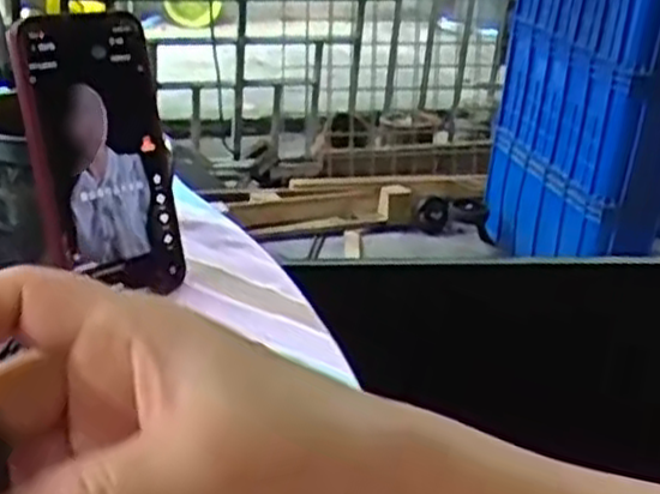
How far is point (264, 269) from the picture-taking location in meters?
0.55

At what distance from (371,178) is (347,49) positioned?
0.46 metres

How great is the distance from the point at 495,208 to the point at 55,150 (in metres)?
2.18

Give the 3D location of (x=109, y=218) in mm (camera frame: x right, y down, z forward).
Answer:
(-121, -16, 487)

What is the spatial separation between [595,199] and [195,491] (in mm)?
1960

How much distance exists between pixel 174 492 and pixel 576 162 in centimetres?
214.3

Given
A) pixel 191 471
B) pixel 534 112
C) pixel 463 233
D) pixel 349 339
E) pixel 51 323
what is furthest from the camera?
pixel 463 233

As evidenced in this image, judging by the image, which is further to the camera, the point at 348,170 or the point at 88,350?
the point at 348,170

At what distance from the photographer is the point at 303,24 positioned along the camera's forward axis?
262.8cm

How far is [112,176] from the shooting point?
0.49m

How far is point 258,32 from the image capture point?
282.3 centimetres

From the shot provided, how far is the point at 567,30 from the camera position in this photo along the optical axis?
6.682 ft

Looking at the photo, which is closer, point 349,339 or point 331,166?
point 349,339

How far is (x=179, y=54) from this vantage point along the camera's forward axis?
2.83m

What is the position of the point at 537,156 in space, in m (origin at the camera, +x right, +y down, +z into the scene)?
(0.530, -0.232, 2.277)

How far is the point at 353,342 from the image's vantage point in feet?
3.84

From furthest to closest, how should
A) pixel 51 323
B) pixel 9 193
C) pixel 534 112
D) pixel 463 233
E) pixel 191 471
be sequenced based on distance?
pixel 463 233 > pixel 534 112 > pixel 9 193 > pixel 51 323 > pixel 191 471

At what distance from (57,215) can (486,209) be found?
7.207 ft

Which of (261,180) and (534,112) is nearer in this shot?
(534,112)

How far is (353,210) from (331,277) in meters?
1.53

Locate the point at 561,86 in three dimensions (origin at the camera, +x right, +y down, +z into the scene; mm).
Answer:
(540, -374, 2073)

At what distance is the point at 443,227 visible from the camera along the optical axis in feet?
8.59

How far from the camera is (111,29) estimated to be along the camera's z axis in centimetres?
48.7
